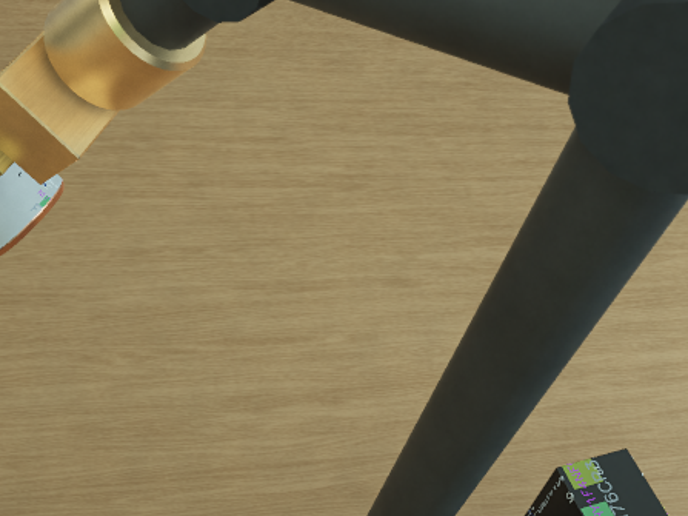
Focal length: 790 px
1. which one closer to camera, point [641, 501] or point [507, 123]?
point [641, 501]
2. What's the camera's distance to point [134, 427]?
1.45 m
3. Which one's nearer, point [440, 76] or point [303, 168]?
point [303, 168]
4. Tell me which of point [228, 13] and point [459, 0] is more distant from the lens.
point [228, 13]
5. Estimate the true distance between point [507, 123] and point [459, 0].
2.09 m
